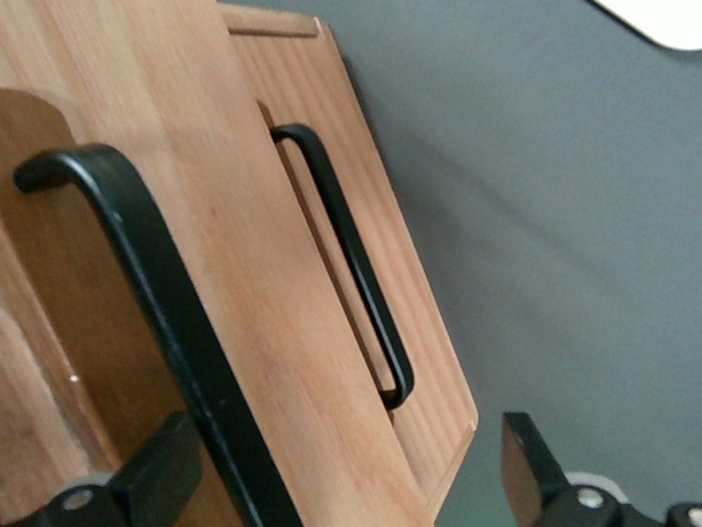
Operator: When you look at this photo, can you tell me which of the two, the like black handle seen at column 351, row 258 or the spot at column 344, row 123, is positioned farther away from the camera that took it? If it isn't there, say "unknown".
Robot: The spot at column 344, row 123 lies farther out.
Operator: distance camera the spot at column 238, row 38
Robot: Close to 27.5 cm.
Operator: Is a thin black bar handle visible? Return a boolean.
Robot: true
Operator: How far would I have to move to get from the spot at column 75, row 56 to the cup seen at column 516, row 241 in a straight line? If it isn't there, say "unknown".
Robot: unknown
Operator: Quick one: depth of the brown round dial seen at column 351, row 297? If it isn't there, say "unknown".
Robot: unknown
